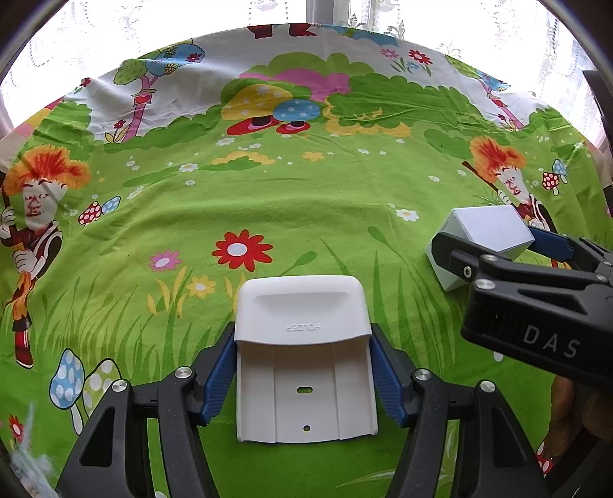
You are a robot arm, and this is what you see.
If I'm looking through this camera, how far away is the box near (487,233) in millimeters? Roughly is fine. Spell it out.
One hundred seven millimetres
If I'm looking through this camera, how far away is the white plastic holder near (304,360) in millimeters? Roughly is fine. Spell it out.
One hundred seven millimetres
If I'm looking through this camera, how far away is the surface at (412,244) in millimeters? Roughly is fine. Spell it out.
One hundred fifty-four millimetres
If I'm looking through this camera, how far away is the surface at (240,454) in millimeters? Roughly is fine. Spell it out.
Eighty-nine millimetres
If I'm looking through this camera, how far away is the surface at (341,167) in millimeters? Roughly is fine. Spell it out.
Two hundred two millimetres
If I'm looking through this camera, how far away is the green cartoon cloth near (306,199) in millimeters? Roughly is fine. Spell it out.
One hundred seventy-six millimetres
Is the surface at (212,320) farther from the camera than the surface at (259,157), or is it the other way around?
The surface at (259,157)
